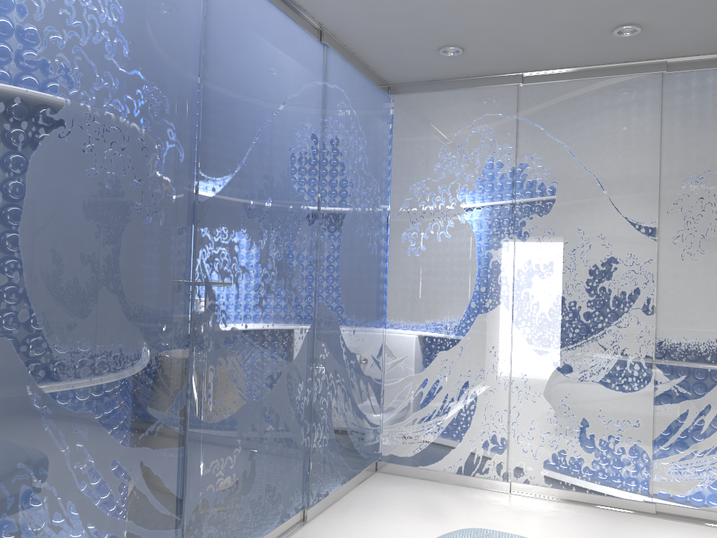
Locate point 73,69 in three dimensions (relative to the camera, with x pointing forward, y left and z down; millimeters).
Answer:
(1971, 903, -632)

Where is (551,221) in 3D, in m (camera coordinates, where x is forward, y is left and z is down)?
(4.00, -1.24, -0.31)

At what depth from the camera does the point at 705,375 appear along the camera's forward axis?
12.0 feet

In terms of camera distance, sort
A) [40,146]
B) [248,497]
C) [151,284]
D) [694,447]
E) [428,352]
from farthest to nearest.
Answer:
[428,352] → [694,447] → [248,497] → [151,284] → [40,146]

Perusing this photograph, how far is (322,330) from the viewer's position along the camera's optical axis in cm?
355

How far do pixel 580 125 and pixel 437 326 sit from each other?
5.24 feet

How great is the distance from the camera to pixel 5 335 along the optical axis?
1774 mm

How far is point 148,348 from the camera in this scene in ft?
7.59

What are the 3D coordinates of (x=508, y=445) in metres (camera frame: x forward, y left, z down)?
(4.07, -0.98, 1.16)

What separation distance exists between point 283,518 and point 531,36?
2.95 meters

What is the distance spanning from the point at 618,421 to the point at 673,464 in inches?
15.1

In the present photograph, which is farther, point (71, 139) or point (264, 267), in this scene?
point (264, 267)

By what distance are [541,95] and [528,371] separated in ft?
5.91

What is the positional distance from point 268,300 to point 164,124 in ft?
3.36

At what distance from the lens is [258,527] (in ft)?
9.87

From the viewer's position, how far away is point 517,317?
4071 mm

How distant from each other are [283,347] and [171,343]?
2.79 feet

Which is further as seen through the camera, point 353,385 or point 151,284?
point 353,385

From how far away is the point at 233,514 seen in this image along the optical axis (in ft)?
9.23

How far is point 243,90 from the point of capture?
2.80m

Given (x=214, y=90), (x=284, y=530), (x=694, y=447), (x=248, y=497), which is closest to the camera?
(x=214, y=90)

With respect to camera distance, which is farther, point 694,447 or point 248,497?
point 694,447

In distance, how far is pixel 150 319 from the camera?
2.32 metres
